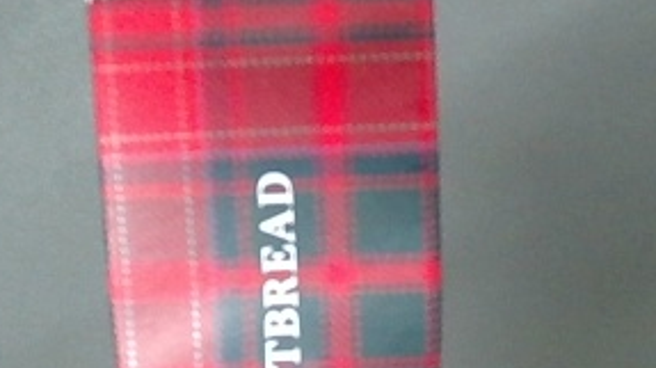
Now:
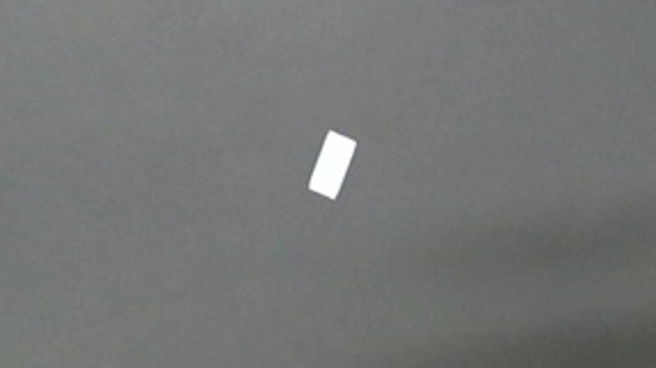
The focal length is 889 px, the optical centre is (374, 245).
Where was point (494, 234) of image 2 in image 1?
[477, 283]
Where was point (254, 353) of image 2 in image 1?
out of view
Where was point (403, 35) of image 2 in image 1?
hidden
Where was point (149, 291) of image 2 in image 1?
out of view
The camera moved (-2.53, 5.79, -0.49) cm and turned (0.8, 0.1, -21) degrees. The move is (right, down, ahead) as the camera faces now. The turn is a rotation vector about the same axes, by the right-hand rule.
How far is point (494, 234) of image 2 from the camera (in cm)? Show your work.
Same point in image 1: (477, 283)
Lens distortion: small
With the camera's turn undone = (477, 283) rotated by (-0.8, -0.1, 21) degrees = (453, 329)
Parallax in y = 329 − 234 = 95 px
Pixels from centre = 329 − 245 = 84 px
Depth = (focal length × move down − pixels from centre × move ahead) / parallax = (889 × 5.79 − 84 × (-0.49)) / 95 = (5147.31 − (-41.16)) / 95 = 5188.47 / 95 = 54.6 cm
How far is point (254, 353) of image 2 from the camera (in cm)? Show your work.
Same point in image 1: out of view, so can't triangulate
Depth by eye ≈ 55.8 cm
